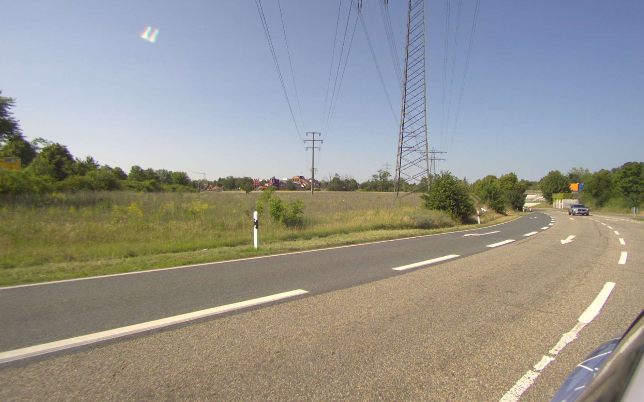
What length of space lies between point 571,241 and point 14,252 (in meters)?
18.0

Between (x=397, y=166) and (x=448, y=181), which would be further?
(x=397, y=166)

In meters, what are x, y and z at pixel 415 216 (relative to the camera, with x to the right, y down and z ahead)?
(5.77, 0.92, 21.00)

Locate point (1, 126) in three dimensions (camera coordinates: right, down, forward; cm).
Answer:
(-2264, -508, 2358)

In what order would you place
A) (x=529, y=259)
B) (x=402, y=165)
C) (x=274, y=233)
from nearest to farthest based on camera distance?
(x=529, y=259), (x=274, y=233), (x=402, y=165)

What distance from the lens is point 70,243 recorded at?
10.2 metres

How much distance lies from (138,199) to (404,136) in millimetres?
48233

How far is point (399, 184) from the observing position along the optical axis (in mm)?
68428

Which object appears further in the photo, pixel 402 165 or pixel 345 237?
pixel 402 165

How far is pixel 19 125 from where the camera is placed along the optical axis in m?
26.3

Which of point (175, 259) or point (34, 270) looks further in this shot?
point (175, 259)

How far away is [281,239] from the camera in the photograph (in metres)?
12.4

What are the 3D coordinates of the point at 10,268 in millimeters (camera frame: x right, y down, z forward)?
(-6745, 1401, 7252)

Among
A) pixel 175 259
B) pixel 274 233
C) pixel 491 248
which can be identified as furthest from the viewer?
pixel 274 233

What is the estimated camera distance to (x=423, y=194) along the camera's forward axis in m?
29.3

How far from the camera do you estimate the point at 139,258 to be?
325 inches

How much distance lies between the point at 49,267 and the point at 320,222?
11287 millimetres

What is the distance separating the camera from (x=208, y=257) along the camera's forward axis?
853cm

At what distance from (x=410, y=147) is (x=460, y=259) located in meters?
55.8

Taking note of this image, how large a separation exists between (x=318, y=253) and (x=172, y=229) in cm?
677

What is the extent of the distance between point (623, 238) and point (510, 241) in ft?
19.1

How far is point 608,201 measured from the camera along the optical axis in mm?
73132

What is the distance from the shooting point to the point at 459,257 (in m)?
9.16
